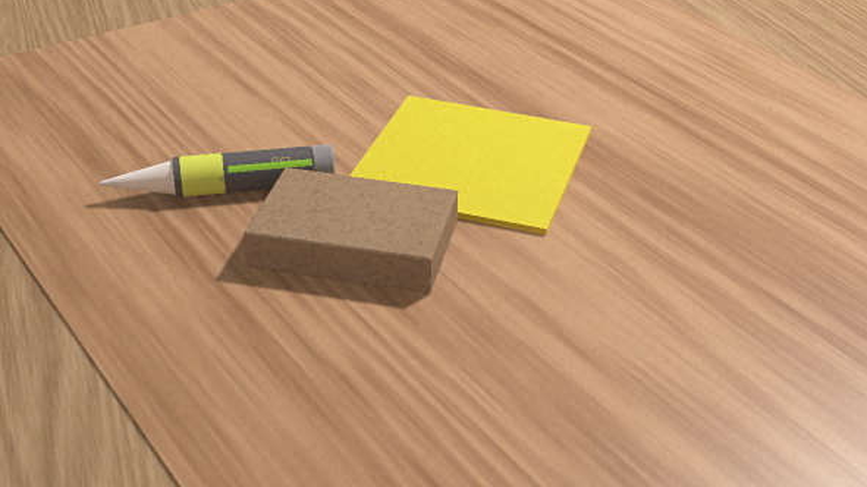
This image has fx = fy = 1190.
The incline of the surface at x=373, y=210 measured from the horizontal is 0°.
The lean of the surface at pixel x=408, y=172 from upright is 90°.
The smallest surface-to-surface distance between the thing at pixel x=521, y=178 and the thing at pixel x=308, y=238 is 4 mm.
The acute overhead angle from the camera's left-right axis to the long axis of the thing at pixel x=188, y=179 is 11°.
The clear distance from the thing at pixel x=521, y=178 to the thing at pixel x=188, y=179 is 4 mm.
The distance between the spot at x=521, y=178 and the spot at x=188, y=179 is 153 mm.
